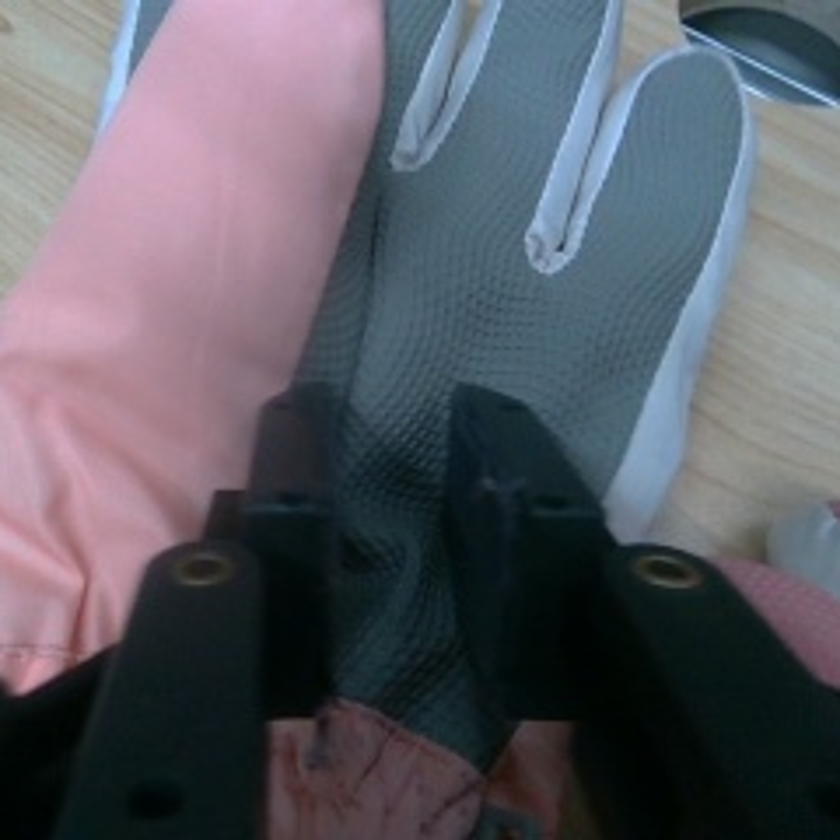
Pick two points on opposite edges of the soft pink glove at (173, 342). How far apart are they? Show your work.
Physical size: about 3.9 cm
Edge pixels: (25, 275), (277, 390)
Size in pixels = sqrt((277 - 25)^2 + (390 - 275)^2) = 277 px
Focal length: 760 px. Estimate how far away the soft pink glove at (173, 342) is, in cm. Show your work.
Distance from the camera = focal length * physical size / size in pixels = 760 * 3.9 / 277 = 10.7 cm
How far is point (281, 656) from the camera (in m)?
0.077
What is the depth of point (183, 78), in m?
0.120
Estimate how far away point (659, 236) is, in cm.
11.5
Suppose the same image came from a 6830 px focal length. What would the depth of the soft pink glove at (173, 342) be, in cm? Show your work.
Distance from the camera = focal length * physical size / size in pixels = 6830 * 3.9 / 277 = 96.2 cm
